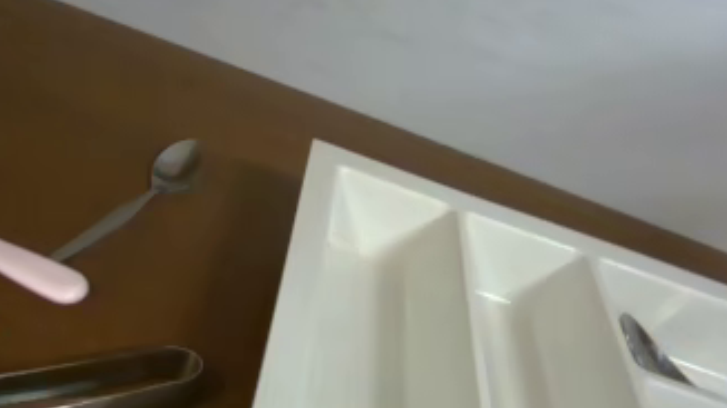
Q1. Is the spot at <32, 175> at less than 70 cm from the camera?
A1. yes

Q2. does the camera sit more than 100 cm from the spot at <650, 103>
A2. no

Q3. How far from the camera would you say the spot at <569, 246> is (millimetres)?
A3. 440 mm

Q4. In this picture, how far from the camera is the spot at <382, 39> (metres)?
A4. 0.592 m

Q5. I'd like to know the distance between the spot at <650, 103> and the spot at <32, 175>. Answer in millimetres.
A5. 457 mm

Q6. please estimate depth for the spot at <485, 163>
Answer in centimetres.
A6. 62.8 cm

